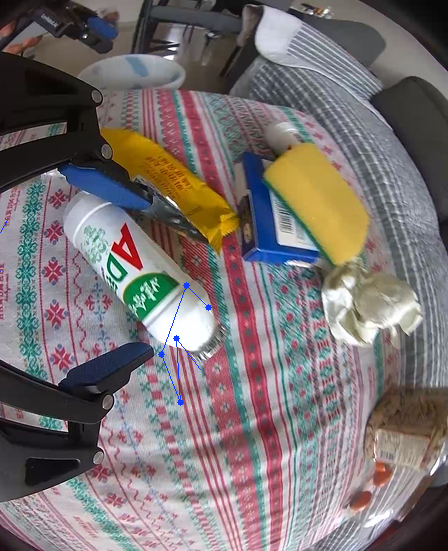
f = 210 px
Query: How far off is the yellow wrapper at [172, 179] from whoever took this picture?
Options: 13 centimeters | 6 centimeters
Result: 13 centimeters
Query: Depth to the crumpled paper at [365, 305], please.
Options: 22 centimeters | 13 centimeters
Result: 13 centimeters
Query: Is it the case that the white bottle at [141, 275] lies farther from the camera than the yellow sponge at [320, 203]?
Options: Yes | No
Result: No
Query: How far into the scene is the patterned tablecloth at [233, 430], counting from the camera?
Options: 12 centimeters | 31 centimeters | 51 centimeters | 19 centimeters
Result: 12 centimeters
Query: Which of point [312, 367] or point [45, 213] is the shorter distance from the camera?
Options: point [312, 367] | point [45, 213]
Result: point [45, 213]
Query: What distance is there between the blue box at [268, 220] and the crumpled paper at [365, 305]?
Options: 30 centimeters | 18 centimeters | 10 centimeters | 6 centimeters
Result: 10 centimeters
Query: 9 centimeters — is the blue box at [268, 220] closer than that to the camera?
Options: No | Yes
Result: No
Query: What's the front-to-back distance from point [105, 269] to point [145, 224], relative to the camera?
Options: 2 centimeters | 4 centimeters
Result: 4 centimeters
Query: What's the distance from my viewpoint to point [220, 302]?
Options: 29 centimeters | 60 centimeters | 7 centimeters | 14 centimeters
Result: 14 centimeters
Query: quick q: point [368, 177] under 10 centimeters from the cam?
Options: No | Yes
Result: No
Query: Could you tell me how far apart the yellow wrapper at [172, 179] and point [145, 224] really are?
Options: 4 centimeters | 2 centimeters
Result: 4 centimeters
